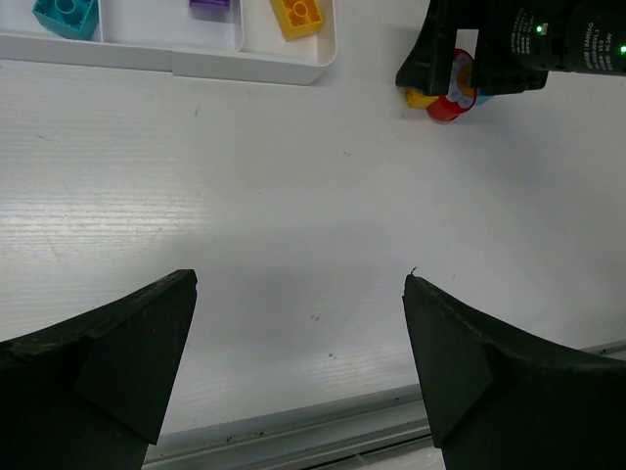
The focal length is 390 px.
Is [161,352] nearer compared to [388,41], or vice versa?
[161,352]

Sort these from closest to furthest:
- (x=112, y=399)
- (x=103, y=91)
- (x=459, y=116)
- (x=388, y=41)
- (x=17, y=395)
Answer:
(x=17, y=395), (x=112, y=399), (x=103, y=91), (x=388, y=41), (x=459, y=116)

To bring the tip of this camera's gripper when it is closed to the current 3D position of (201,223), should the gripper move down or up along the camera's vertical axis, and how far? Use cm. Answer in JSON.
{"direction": "up", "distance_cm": 2.9}

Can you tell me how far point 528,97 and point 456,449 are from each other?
18.89 inches

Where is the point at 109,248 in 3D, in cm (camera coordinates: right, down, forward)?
(-16.2, 0.8, 30.3)

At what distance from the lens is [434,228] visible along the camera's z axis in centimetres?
40.8

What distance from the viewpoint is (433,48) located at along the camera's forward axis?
0.316m

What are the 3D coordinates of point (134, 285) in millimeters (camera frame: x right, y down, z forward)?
(-145, 38, 310)

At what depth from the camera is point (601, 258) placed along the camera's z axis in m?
0.496

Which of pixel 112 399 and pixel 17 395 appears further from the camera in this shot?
pixel 112 399

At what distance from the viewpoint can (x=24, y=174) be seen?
0.284 m

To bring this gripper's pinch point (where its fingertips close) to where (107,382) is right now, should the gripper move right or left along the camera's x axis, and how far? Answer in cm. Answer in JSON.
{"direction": "left", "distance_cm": 4.1}

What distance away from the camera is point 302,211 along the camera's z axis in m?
0.358

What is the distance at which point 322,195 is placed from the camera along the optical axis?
1.197 feet

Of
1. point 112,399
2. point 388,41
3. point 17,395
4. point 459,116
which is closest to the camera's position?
point 17,395

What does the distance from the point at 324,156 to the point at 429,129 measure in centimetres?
12.6

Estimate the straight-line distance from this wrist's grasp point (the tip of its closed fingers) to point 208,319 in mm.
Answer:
205

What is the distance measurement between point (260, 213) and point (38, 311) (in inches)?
7.37

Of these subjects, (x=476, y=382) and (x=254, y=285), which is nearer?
(x=476, y=382)

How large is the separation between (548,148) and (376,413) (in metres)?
0.373

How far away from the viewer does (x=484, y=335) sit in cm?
8.5

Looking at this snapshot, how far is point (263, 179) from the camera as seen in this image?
34.6cm

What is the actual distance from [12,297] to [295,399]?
24.4 centimetres

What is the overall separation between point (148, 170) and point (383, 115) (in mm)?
230

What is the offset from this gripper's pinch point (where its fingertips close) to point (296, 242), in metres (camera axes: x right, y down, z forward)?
(-0.009, -0.013, 0.207)

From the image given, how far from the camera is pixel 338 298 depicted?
370 mm

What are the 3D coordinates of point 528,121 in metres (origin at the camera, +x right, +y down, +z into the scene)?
(0.258, -0.139, 0.455)
